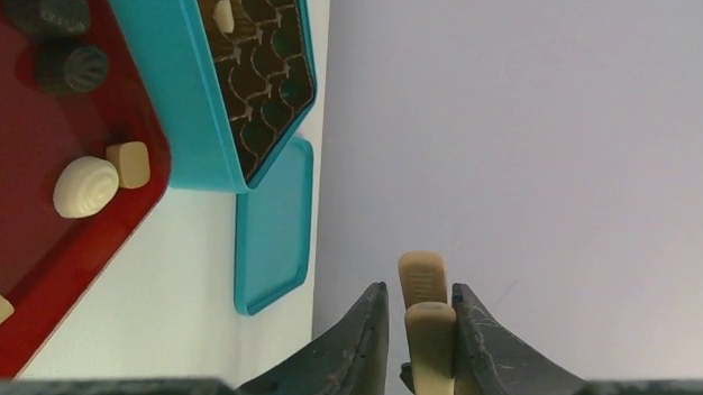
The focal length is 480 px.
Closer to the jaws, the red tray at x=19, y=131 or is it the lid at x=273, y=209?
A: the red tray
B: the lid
A
